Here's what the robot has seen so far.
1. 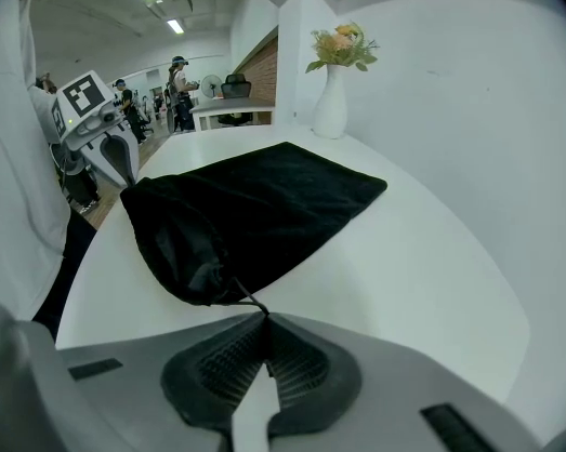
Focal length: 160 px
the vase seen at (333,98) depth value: 15 inches
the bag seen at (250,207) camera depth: 7 inches
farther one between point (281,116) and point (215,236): Point (281,116)
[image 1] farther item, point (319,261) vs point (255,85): Point (255,85)
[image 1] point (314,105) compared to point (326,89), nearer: Point (326,89)
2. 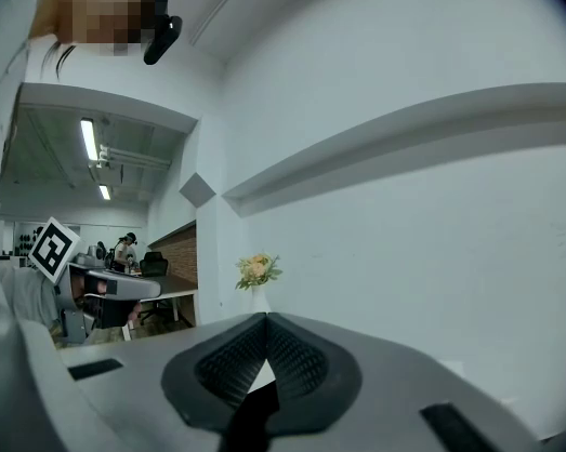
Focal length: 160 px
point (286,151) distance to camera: 28 inches
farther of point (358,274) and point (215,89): Point (215,89)
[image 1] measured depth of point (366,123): 24 inches
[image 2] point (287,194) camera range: 35 inches
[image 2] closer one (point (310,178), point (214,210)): Point (310,178)
